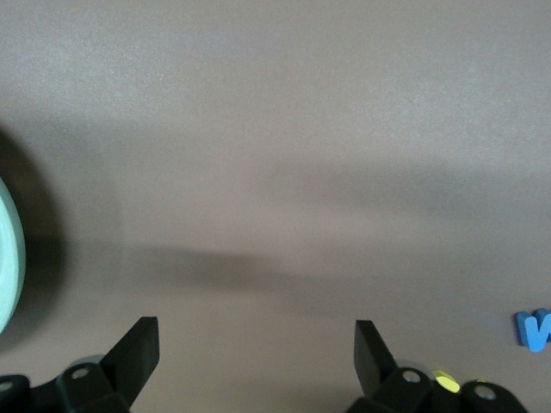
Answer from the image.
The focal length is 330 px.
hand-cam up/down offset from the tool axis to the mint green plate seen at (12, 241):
4.1 cm up
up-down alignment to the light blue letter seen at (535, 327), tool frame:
3.3 cm down
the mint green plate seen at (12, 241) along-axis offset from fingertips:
3.3 cm
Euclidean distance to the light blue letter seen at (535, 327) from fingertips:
22.1 cm
